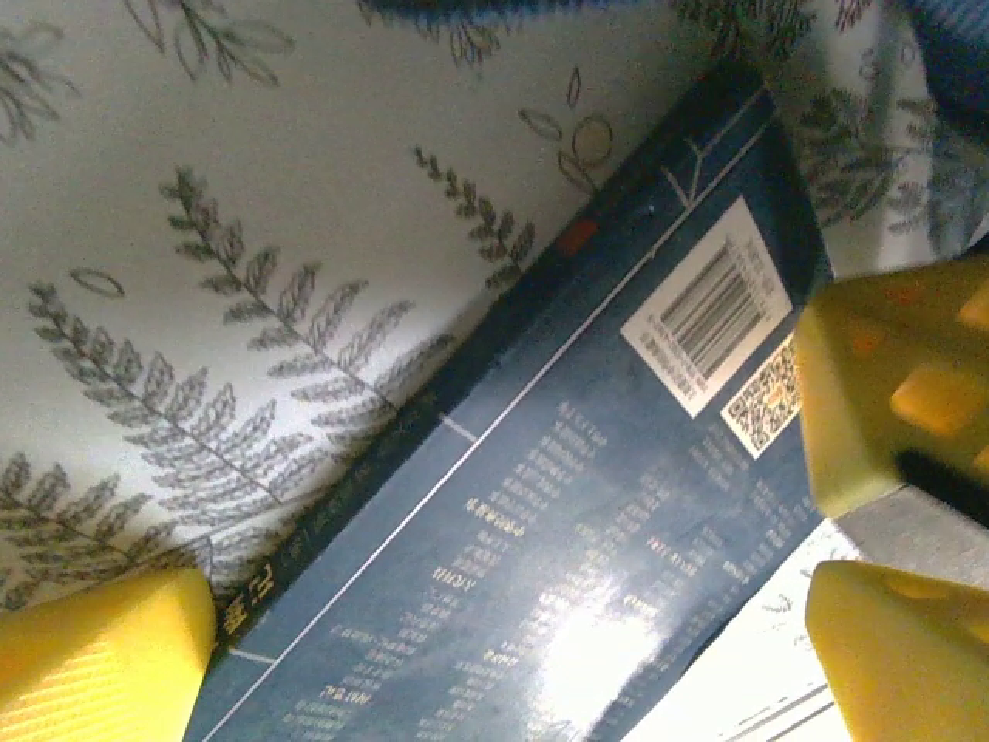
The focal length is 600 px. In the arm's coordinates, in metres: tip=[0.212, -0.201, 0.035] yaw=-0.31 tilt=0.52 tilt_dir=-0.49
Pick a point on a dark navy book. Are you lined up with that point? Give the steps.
Dark navy book: pixel (581, 498)
Spot straight below the gripper: (469, 532)
Gap right in the picture ≈ 0.022 m
Gap up in the picture ≈ -0.001 m
Picture right, in the arm's axes = (cos(yaw), sin(yaw)) = (cos(-0.31), sin(-0.31)) = (0.952, -0.305)
Picture up, in the arm's axes = (-sin(yaw), cos(yaw)) = (0.305, 0.952)
Move = gap right * picture right + gap up * picture up = 0.022 * (0.952, -0.305) + (-0.001) * (0.305, 0.952) = (0.021, -0.008) m
Target = tip + move = (0.212, -0.201) + (0.021, -0.008) = (0.233, -0.209) m
Length of the move = sqrt(0.021^2 + (-0.008)^2) = 0.022 m
Lined up (within 0.02 m)? 0.022 >= 0.02, so no
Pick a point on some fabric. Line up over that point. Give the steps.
Fabric: pixel (269, 204)
Spot straight below the gripper: (469, 532)
Gap right in the picture ≈ -0.020 m
Gap up in the picture ≈ 0.059 m
Picture right, in the arm's axes = (cos(yaw), sin(yaw)) = (cos(-0.31), sin(-0.31)) = (0.952, -0.305)
Picture up, in the arm's axes = (-sin(yaw), cos(yaw)) = (0.305, 0.952)
Move = gap right * picture right + gap up * picture up = -0.020 * (0.952, -0.305) + 0.059 * (0.305, 0.952) = (-0.001, 0.062) m
Target = tip + move = (0.212, -0.201) + (-0.001, 0.062) = (0.211, -0.139) m
Length of the move = sqrt((-0.001)^2 + 0.062^2) = 0.062 m
Already lined up (within 0.02 m)? 0.062 >= 0.02, so no
